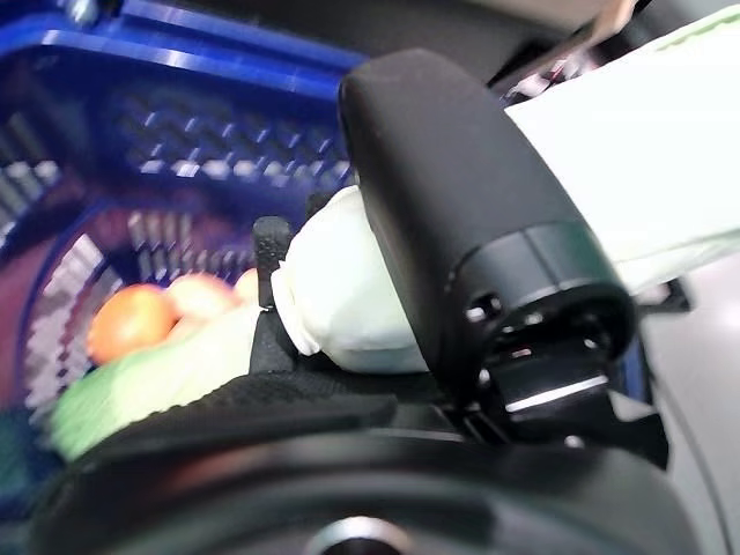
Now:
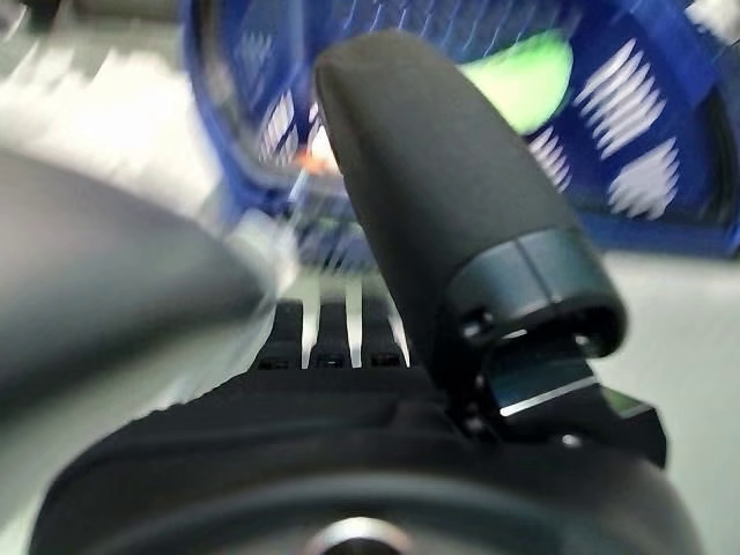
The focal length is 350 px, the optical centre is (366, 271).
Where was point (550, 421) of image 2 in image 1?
on the gripper
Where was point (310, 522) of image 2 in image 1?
on the gripper
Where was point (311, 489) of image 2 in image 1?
on the gripper
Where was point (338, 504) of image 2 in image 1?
on the gripper
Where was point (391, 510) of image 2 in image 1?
on the gripper
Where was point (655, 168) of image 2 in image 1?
hidden
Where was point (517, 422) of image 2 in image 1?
on the gripper
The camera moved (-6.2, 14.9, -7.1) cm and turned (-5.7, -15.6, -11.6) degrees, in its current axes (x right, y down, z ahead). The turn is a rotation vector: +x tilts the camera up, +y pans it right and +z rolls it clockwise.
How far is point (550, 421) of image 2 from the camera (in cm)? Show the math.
In image 1: it moves with the camera, so can't triangulate
Depth by eye ≈ 5.2 cm
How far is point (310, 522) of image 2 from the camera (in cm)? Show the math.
In image 1: it moves with the camera, so can't triangulate
Depth by eye ≈ 4.2 cm
